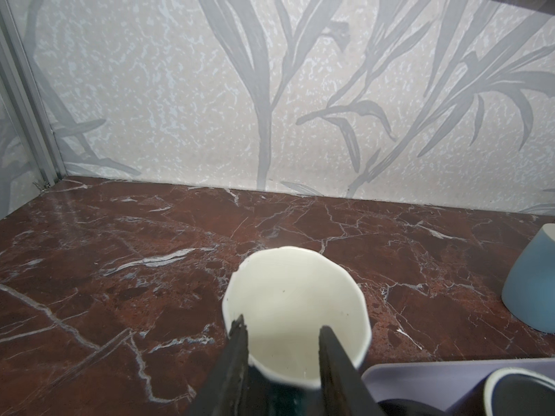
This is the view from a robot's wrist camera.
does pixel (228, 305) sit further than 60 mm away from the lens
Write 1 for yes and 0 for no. 1
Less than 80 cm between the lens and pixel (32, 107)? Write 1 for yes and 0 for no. 1
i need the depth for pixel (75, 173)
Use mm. ~468 mm.
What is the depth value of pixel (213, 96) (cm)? ~41.9 cm.
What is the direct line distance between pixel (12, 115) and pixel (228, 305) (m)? ~0.502 m.
